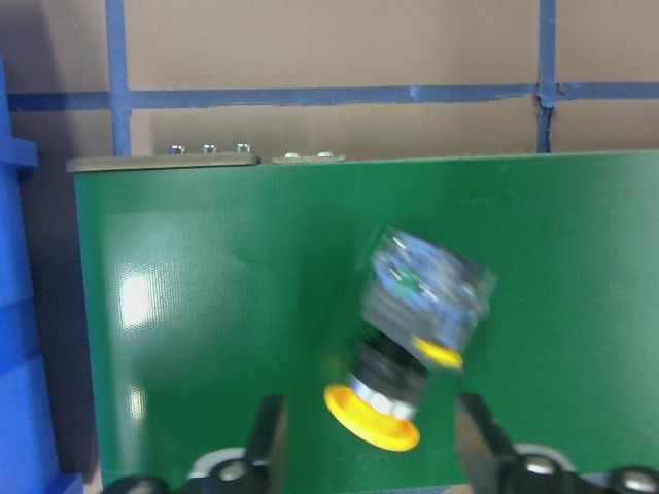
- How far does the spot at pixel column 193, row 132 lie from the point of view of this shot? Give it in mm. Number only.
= 269
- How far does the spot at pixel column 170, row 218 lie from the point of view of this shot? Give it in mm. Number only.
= 202
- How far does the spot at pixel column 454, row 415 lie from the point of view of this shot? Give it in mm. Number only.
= 215
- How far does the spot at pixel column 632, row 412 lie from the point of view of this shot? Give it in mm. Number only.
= 221
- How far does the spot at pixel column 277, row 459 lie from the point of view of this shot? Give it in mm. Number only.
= 129
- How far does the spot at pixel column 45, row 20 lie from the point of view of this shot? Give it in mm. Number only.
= 260
